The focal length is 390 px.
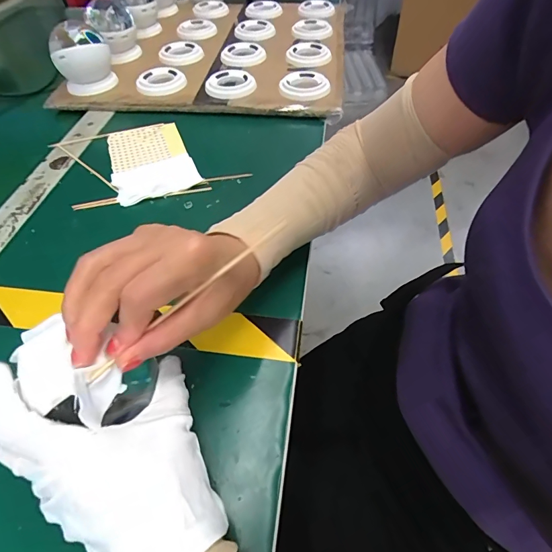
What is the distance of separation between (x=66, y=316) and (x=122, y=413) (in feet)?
0.20

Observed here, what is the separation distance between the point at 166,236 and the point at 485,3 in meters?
0.26

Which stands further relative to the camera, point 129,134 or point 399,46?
point 399,46

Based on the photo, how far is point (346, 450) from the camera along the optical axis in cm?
48.2

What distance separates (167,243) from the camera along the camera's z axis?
21.2cm

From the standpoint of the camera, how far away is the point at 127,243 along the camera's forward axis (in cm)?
22.0

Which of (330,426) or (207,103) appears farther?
(207,103)

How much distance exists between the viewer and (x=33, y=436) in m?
0.19

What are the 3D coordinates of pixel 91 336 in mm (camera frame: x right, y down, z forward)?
(-95, 31, 199)

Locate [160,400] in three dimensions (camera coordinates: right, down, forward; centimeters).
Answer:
(-6.8, 7.3, 22.7)

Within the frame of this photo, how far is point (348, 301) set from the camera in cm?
155.1

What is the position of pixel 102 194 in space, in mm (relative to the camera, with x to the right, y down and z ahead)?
(-193, -91, 431)

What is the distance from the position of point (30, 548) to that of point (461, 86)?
0.41 metres

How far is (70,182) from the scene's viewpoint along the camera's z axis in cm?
45.6

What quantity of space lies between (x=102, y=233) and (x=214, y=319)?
0.755ft

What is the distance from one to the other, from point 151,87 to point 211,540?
1.889 feet

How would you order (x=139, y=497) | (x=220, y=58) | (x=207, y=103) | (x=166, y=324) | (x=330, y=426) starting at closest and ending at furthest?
(x=139, y=497) < (x=166, y=324) < (x=330, y=426) < (x=207, y=103) < (x=220, y=58)

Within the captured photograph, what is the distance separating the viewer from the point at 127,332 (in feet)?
0.67

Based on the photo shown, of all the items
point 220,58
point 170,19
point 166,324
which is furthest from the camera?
point 170,19

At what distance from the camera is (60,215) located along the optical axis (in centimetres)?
41.1

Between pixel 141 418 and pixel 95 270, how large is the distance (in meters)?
0.09

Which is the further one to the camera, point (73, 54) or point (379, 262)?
point (379, 262)

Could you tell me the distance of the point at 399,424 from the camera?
489 mm
